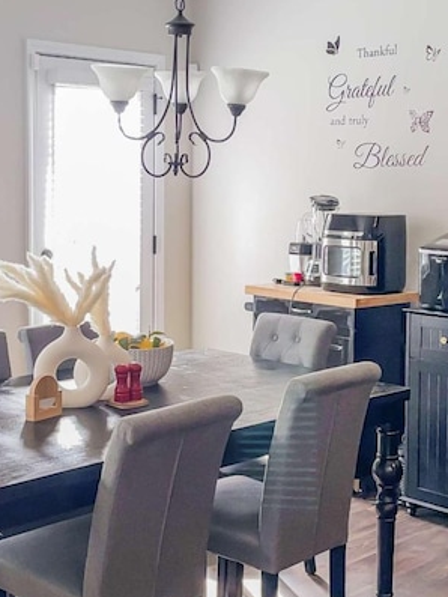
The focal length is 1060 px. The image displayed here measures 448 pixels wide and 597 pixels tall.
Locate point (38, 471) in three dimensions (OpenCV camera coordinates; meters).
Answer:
(-0.44, 0.41, 2.50)

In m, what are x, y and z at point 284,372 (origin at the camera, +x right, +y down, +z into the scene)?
(0.21, 0.26, 3.73)

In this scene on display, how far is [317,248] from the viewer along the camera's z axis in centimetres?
523

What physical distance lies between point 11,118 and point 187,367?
6.53 feet

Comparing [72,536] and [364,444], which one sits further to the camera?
[364,444]

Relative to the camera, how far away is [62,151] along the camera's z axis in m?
5.39

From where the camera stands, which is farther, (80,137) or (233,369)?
(80,137)

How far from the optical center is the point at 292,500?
117 inches

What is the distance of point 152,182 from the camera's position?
5.84 meters

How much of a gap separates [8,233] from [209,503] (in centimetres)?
278

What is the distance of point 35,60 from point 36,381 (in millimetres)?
2648

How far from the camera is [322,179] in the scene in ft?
17.8

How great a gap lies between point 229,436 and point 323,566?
1.44 metres

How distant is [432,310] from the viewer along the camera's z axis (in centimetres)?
454

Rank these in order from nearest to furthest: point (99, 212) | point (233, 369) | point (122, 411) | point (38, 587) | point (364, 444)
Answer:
point (38, 587) < point (122, 411) < point (233, 369) < point (364, 444) < point (99, 212)

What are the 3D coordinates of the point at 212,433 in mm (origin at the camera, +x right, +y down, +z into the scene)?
(-29, 340, 2646)

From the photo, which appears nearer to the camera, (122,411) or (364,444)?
(122,411)

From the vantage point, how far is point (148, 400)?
3213 mm

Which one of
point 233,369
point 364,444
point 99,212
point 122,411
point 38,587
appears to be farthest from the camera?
point 99,212

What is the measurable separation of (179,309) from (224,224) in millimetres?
551

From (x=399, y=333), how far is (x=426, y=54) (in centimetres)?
128

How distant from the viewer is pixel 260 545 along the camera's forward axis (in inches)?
118

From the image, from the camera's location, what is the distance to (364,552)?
4.14 m
